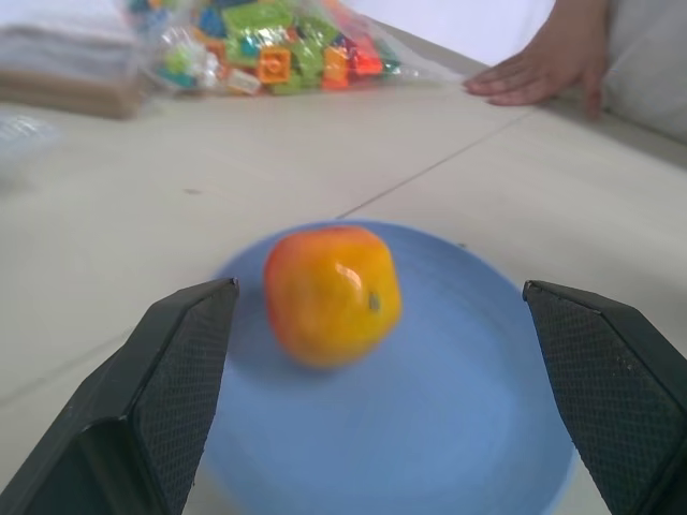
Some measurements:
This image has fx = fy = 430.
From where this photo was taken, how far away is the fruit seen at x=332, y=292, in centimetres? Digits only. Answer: 18.1
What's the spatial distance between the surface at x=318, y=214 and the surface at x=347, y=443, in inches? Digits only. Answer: 7.2
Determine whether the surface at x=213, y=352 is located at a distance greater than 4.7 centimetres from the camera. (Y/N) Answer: Y.
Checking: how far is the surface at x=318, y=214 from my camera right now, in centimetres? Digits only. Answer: 32.4
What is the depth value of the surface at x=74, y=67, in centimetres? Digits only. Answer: 41.8
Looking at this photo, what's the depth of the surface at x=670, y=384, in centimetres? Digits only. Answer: 6.1
